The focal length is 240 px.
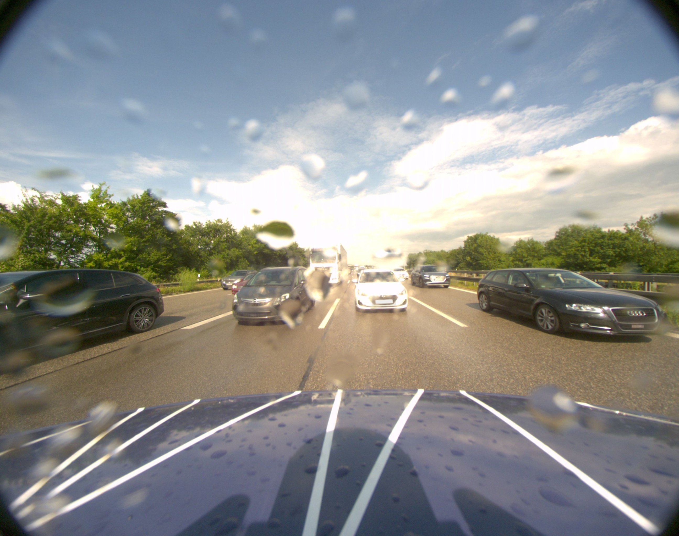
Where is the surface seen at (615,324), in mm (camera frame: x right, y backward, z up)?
(5292, -4600, -1040)

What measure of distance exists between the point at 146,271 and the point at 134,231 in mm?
3311

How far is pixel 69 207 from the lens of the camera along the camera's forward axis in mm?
17072

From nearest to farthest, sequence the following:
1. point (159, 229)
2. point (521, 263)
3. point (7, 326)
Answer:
point (7, 326), point (159, 229), point (521, 263)

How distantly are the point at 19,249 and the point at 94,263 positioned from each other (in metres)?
3.26

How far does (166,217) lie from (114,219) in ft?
12.0

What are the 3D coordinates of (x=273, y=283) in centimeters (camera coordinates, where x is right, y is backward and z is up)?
(-250, -888, -49)

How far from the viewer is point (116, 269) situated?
59.3ft

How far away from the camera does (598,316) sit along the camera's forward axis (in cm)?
467

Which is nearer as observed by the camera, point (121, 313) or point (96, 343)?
point (96, 343)

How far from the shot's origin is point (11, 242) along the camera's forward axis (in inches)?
538

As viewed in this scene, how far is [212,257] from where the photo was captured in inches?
1305

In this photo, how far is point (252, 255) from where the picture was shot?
4265 cm

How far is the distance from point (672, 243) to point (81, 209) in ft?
179

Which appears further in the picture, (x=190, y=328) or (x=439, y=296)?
(x=439, y=296)

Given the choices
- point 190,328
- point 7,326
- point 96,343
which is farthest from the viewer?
point 190,328

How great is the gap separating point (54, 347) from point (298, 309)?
4.98 meters

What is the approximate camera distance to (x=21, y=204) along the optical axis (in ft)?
44.2

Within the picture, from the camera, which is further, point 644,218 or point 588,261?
point 588,261

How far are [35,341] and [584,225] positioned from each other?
61.8m

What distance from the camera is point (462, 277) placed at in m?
19.3

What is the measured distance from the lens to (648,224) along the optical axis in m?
28.7

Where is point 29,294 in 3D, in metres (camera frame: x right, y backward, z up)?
(-5.49, -4.21, -0.42)
